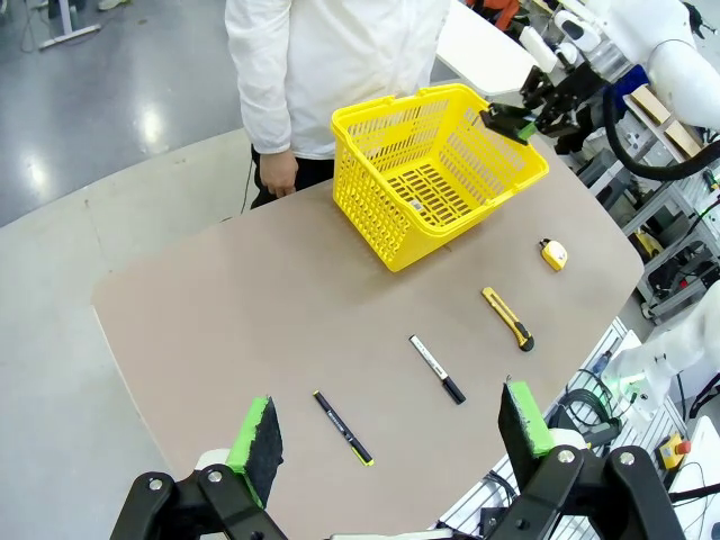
Of the surface at (245, 55) and the surface at (638, 192), which has the smaller depth?
=> the surface at (245, 55)
Give me the range from the camera to the surface at (495, 245). Round it.
=> approximately 32 inches
The surface at (691, 260) farther than the surface at (45, 312) by? Round it.
=> approximately 35 inches
